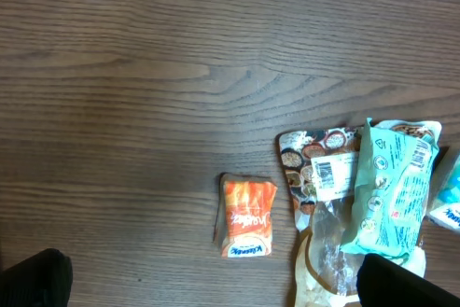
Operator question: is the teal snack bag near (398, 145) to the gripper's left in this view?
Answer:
no
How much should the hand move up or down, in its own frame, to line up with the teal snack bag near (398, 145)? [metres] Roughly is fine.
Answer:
0.03 m down
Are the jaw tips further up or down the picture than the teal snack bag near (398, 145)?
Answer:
down
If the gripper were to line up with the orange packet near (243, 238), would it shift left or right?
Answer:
right
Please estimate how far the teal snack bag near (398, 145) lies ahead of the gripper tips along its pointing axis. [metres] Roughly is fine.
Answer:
0.17 m
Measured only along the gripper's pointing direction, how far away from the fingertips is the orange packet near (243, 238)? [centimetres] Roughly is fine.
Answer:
15 cm
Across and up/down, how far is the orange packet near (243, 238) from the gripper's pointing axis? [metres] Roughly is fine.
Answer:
0.03 m right / 0.11 m down
